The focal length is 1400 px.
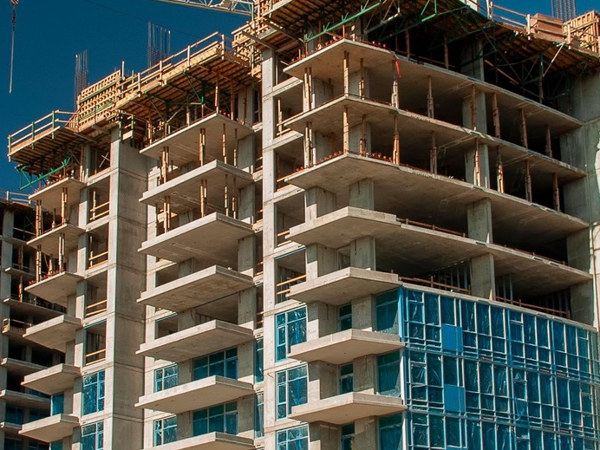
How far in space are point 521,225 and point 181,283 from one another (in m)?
19.3

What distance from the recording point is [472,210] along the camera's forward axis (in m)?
73.8

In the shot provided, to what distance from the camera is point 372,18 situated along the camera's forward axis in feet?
244

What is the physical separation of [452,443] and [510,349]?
644 centimetres

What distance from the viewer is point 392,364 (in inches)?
2662

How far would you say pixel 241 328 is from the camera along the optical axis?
77858mm

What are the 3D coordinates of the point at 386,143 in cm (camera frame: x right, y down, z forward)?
(458, -431, 7395)

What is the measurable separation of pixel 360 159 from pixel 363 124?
129 inches

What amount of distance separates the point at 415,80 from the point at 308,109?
612cm

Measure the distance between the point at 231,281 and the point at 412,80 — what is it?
49.7ft

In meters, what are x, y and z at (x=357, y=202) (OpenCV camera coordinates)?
(2.91, -1.13, 70.21)

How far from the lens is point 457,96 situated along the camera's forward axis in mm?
77137

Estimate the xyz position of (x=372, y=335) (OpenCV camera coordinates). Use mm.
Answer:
(3476, 5309, 66837)

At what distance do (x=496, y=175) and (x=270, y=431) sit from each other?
18273 mm

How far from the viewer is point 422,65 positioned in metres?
73.3

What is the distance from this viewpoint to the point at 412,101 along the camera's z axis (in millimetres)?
77439

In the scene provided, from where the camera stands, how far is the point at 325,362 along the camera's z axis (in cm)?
6987

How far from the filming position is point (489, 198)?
72939mm
